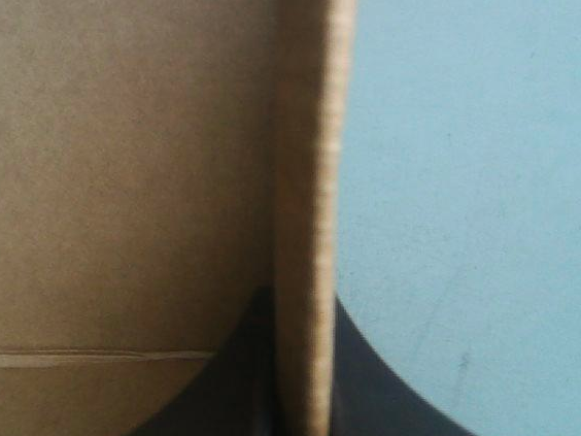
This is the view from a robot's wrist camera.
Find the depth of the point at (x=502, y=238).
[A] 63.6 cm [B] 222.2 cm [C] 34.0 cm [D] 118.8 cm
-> [C] 34.0 cm
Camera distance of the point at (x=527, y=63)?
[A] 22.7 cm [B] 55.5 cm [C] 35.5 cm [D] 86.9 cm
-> [C] 35.5 cm
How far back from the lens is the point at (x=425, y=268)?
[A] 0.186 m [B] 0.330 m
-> [B] 0.330 m
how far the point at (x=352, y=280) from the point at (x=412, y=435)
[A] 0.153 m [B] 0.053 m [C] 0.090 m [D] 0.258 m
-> [D] 0.258 m
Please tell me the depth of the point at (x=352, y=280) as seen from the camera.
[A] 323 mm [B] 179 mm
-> [A] 323 mm
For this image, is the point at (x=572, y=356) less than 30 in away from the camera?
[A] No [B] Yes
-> [B] Yes
